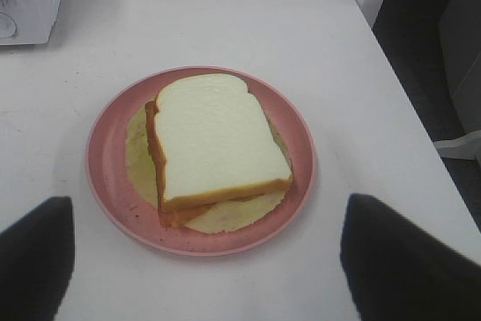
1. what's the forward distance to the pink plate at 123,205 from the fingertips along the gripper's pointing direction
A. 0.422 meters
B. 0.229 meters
B
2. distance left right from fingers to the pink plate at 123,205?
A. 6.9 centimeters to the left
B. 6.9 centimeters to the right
A
